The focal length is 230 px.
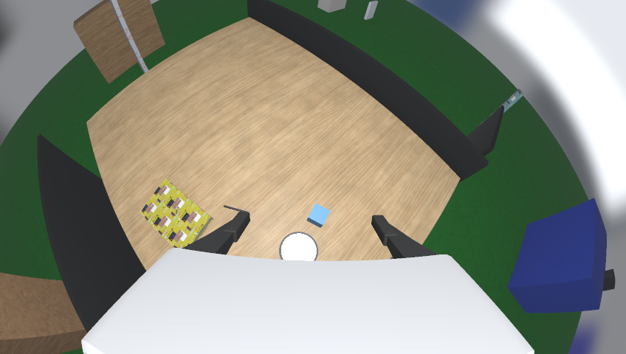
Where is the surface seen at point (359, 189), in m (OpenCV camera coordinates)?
(0.124, 0.032, 0.585)

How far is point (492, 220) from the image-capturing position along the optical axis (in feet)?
5.179

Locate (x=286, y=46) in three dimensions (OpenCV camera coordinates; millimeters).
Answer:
(-105, -509, 774)

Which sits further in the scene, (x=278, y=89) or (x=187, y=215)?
(x=278, y=89)

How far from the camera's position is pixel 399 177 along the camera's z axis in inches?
24.18

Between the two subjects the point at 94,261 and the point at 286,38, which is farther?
the point at 286,38

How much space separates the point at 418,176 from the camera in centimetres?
62.5

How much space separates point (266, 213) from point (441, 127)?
0.555 meters

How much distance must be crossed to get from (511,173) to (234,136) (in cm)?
273.3

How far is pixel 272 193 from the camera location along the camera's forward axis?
1.807 feet

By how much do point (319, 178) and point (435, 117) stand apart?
0.390 meters

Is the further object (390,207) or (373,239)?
(390,207)

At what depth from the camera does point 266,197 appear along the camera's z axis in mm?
545

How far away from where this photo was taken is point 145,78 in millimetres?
650

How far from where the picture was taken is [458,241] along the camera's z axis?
57.66 inches

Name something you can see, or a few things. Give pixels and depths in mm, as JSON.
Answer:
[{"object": "book", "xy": [172, 222], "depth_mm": 465}, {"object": "cube", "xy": [318, 215], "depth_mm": 505}, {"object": "can", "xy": [298, 247], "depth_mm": 404}]

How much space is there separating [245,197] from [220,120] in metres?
0.253

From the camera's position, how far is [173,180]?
527 millimetres
